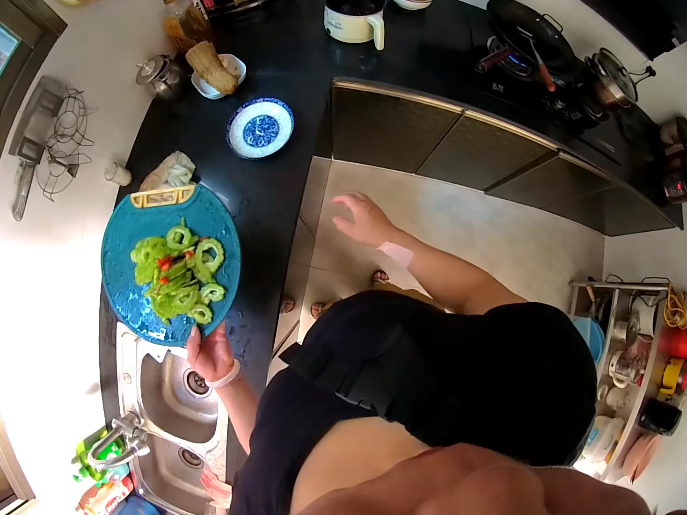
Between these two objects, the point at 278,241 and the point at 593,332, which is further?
the point at 593,332

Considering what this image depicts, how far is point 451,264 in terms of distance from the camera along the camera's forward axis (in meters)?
0.42

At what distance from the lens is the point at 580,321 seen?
1131mm

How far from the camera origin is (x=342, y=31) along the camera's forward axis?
0.61 m

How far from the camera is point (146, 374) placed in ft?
2.35

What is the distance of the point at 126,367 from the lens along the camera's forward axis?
61.2cm

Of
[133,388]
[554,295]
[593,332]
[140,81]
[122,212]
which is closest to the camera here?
[122,212]

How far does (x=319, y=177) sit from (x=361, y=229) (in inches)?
36.69

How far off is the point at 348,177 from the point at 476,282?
106.9cm

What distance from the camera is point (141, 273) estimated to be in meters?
0.38

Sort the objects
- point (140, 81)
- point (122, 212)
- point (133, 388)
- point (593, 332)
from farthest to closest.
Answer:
point (593, 332) > point (133, 388) > point (140, 81) > point (122, 212)

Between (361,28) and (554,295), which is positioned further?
(554,295)

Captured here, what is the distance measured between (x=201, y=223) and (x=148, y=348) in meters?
0.46

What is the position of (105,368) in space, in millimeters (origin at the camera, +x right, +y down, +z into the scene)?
(-726, 341, 601)

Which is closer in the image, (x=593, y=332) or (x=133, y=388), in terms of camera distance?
(x=133, y=388)

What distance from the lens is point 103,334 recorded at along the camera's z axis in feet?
2.01

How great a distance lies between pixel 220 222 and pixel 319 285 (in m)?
0.93

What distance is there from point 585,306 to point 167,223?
1898 mm

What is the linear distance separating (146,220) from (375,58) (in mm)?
730

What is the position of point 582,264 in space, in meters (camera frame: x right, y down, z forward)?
(1.466, 0.047, 1.305)

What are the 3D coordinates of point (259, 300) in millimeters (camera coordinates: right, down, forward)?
(-194, 99, 639)

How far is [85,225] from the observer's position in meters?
0.57

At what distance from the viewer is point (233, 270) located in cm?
41.5
